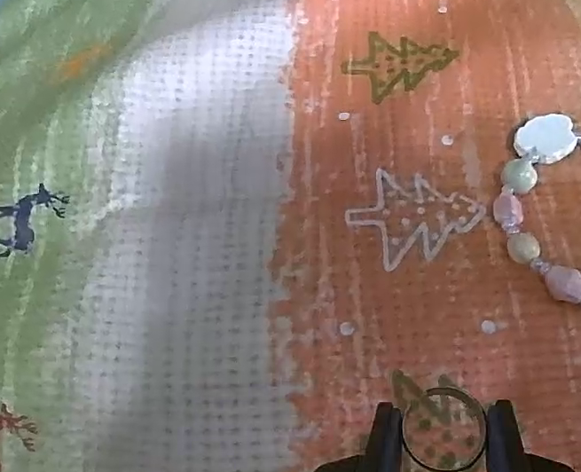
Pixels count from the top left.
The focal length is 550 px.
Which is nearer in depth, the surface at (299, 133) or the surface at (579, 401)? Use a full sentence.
In this photo, of the surface at (299, 133) and the surface at (579, 401), the one closer to the camera is the surface at (579, 401).
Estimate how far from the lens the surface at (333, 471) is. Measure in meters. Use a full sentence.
From the viewpoint of this photo, the surface at (333, 471) is 0.094 meters away.
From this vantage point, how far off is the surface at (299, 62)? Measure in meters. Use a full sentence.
Measured from the camera, the surface at (299, 62) is 0.203 meters away.
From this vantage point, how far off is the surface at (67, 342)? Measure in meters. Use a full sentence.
In this image, the depth of the surface at (67, 342) is roughly 0.163 meters.
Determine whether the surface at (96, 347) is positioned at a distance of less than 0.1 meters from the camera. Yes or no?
No.
